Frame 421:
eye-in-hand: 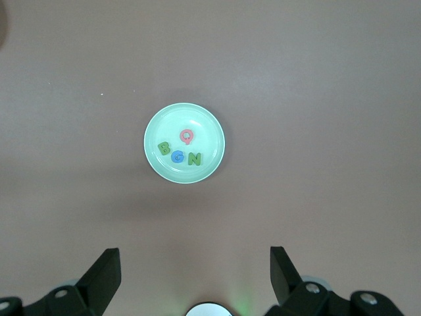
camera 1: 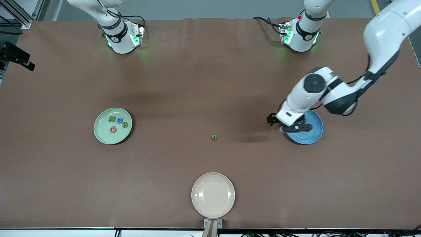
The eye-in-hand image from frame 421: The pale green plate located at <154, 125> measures 20 centimeters across.
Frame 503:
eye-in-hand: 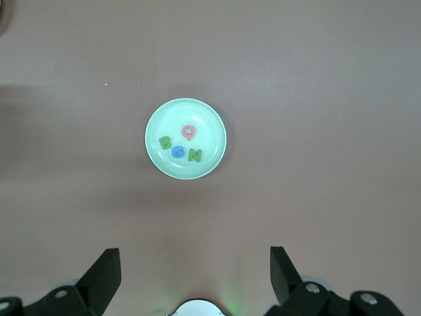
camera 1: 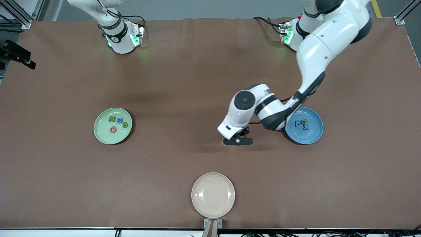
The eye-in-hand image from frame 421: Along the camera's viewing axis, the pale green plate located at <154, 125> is 63 centimeters out.
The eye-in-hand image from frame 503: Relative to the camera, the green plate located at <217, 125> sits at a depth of 62 centimeters.
